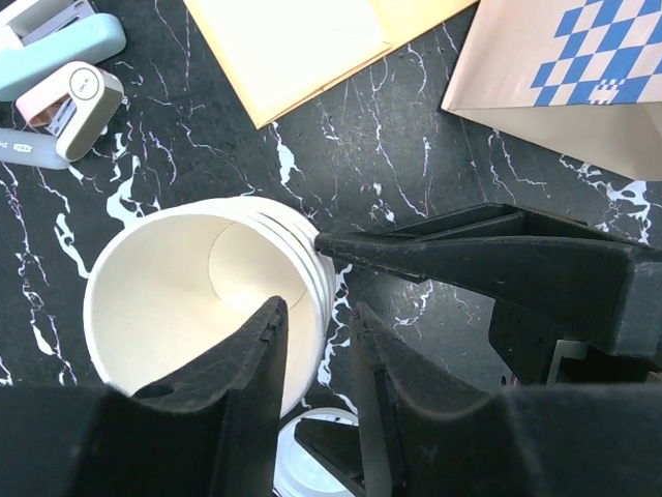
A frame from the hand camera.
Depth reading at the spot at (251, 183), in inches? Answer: It's about 12.8 in away.
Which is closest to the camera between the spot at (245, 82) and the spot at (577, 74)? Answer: The spot at (577, 74) is in front.
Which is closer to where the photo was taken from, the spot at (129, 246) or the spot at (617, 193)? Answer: The spot at (129, 246) sits closer.
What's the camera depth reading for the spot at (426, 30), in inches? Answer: I'd estimate 11.9 in.
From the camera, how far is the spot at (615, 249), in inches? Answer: 3.7 in, roughly.
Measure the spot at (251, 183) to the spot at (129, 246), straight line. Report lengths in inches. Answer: Close to 6.7 in.
